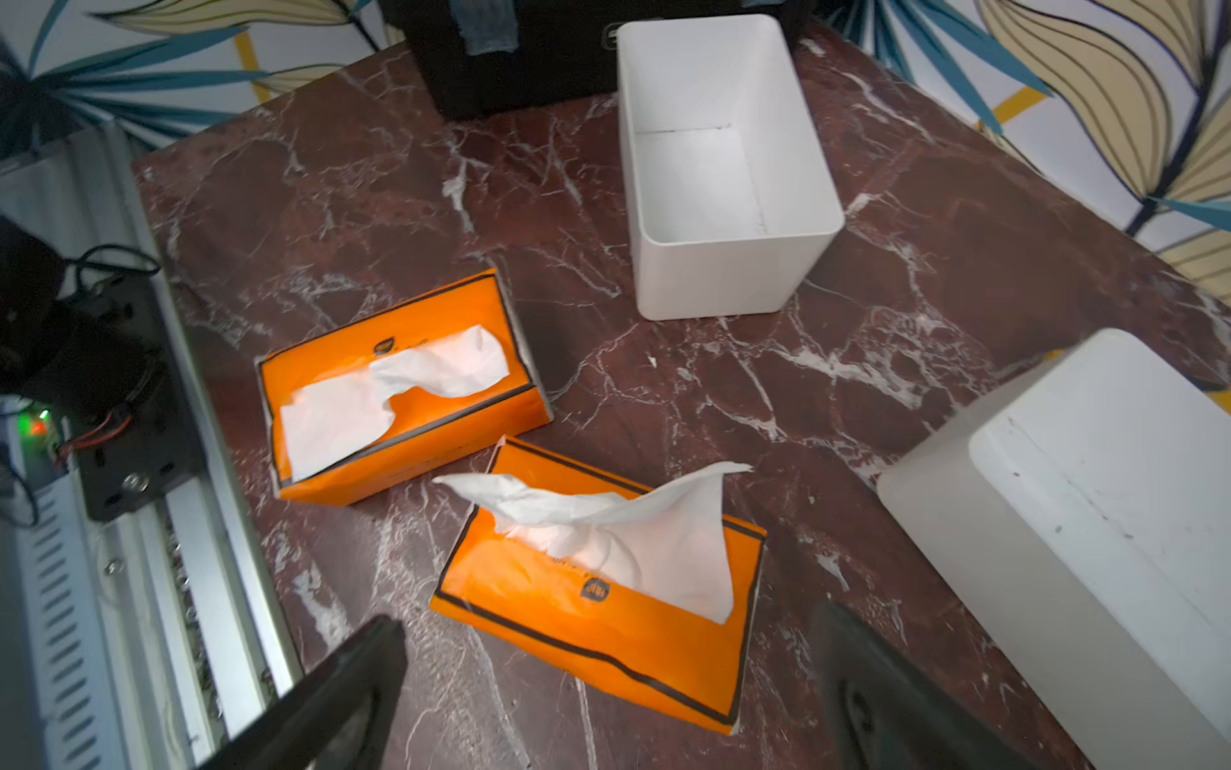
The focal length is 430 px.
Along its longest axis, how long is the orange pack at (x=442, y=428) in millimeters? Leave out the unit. 152
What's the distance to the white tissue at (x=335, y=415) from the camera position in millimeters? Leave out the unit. 244
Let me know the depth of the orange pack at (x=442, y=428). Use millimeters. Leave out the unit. 251
